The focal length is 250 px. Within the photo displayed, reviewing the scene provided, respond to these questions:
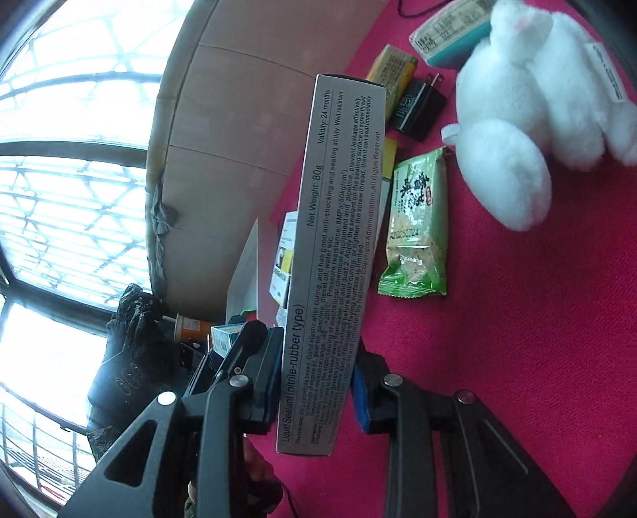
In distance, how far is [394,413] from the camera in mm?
67

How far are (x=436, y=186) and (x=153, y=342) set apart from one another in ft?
2.29

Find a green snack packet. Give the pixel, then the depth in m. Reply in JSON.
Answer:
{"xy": [418, 227], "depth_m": 0.128}

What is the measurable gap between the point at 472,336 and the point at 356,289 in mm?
66

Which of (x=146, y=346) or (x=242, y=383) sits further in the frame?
(x=146, y=346)

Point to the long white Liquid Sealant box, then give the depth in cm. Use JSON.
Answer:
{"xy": [339, 247], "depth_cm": 8.3}

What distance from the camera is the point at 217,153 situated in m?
0.39

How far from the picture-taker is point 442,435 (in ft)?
0.21

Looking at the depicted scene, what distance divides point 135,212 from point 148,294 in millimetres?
295

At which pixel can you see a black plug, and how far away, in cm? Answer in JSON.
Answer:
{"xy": [418, 106], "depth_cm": 12.7}

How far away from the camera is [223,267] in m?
0.61

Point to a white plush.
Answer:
(530, 124)

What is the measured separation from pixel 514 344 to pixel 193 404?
0.13m

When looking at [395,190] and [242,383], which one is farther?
[395,190]

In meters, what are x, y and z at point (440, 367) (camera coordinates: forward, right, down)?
(0.109, 0.065, 0.050)

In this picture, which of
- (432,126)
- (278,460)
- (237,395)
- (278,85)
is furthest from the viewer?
(278,85)

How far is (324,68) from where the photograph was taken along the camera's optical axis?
0.989ft

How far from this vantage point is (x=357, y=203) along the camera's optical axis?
0.08 meters

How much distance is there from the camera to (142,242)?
76.5 centimetres

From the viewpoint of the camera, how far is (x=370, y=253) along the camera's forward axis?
0.275 feet

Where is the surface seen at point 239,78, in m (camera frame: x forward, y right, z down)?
(0.296, -0.124, -0.314)
